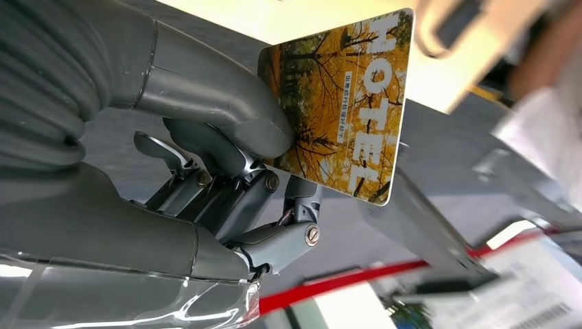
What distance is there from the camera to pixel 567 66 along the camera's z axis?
2.015 feet

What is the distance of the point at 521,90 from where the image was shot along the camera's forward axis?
0.69 m

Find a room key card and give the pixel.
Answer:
[344, 103]

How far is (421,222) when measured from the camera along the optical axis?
3.845 feet
